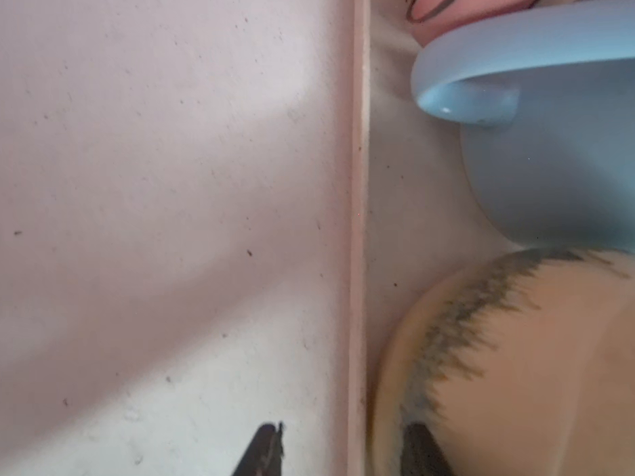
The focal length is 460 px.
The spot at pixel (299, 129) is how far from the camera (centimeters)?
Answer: Approximately 13.9 centimeters
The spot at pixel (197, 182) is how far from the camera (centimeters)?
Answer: Approximately 12.9 centimeters
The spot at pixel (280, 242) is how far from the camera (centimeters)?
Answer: Approximately 13.8 centimeters
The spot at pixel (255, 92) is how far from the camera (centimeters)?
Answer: Approximately 13.3 centimeters
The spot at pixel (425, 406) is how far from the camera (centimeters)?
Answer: Approximately 10.1 centimeters
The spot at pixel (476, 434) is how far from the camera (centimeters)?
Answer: Approximately 9.0 centimeters
